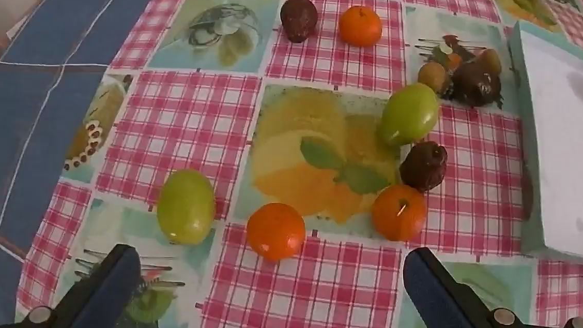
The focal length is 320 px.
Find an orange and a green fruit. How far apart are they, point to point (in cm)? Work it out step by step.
Orange: pixel (276, 229), depth ~ 18.3 cm
Green fruit: pixel (187, 197), depth ~ 19.2 cm
Difference across the image ~ 5.8 cm
Depth difference = 19.2 - 18.3 = 0.9 cm
Total distance = sqrt(difference across the image**2 + depth difference**2) = sqrt(5.8**2 + 0.9**2) = 5.9 cm
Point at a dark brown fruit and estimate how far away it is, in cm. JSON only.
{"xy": [299, 15], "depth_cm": 26.0}
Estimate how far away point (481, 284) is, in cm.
17.2
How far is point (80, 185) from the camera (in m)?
0.241
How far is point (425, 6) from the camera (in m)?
0.282
